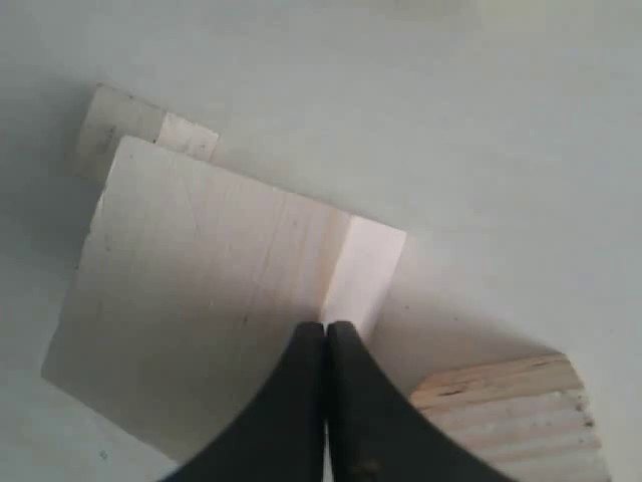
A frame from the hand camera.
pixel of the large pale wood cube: (216, 300)
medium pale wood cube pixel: (521, 423)
